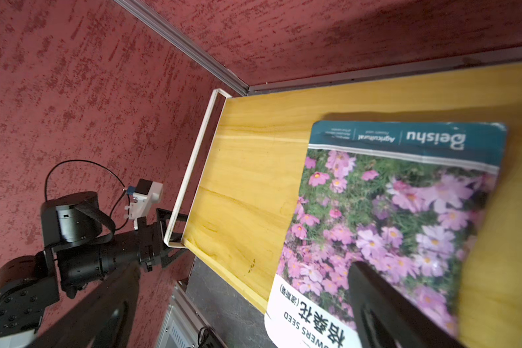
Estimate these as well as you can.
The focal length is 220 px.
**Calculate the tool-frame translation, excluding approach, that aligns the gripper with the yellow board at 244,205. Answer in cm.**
Right 0.3 cm, down 6.8 cm

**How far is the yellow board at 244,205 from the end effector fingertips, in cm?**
Roughly 14.3 cm

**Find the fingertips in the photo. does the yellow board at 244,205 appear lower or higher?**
Higher

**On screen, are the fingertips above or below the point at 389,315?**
Above

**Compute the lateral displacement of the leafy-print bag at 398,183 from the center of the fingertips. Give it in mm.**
Right 99 mm

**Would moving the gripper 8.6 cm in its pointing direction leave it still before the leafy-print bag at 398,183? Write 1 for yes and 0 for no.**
0

